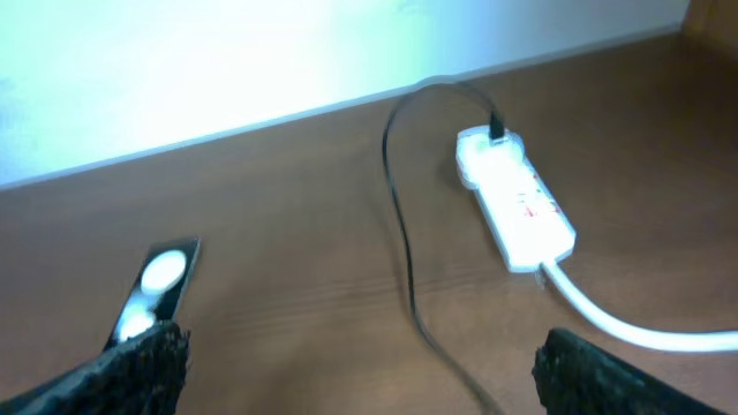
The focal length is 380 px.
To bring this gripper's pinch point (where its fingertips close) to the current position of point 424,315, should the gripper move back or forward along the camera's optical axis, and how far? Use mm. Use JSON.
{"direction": "forward", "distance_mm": 252}

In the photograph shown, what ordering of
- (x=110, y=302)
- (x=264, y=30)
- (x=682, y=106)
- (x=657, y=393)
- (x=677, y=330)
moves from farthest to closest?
(x=264, y=30), (x=682, y=106), (x=110, y=302), (x=677, y=330), (x=657, y=393)

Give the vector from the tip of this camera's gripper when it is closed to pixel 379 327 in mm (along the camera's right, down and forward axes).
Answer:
(14, 78, 253)

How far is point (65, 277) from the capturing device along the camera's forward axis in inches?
19.24

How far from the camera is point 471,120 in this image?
55.5cm

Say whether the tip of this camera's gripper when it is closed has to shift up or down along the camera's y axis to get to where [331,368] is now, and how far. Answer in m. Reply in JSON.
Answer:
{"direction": "down", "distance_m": 0.108}

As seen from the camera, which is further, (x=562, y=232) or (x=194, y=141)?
(x=194, y=141)

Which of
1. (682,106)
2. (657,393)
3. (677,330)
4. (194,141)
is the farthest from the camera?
(194,141)

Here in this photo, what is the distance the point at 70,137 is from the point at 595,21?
36.62 inches

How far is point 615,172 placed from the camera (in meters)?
0.425

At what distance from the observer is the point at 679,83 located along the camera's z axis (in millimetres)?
522

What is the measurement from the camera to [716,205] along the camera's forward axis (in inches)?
14.43

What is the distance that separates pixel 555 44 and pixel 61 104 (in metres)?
0.842

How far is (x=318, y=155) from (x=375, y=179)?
0.116 metres

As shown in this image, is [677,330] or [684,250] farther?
[684,250]

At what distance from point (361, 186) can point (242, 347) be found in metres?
0.242

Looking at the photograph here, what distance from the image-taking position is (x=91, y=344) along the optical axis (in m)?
0.402

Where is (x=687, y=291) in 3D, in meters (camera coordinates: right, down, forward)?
(0.273, 0.071, 0.314)

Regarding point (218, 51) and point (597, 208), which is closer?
point (597, 208)

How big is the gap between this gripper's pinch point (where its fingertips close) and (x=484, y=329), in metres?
0.264

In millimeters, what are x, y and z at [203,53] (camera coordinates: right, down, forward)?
(-257, -243, 591)

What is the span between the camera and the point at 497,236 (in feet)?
1.273

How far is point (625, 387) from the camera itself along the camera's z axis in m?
0.066

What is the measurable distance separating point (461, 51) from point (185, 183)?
19.90 inches

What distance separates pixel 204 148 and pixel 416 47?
1.327 ft

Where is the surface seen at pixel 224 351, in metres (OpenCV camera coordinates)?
(-0.137, 0.140, 0.363)

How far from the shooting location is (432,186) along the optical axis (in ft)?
1.541
